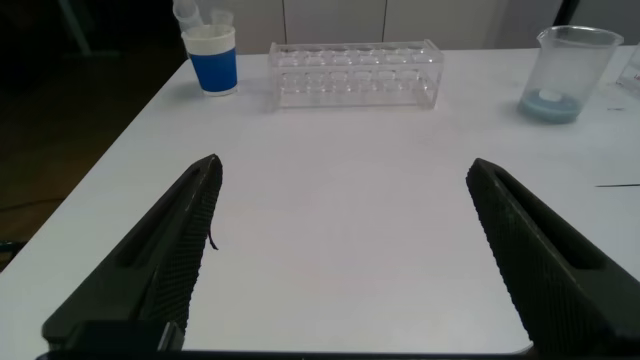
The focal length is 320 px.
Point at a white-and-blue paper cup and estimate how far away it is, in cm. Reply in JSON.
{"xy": [210, 39], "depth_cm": 45.2}
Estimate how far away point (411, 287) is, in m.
0.251
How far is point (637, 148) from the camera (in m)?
0.382
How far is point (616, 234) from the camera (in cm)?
28.6
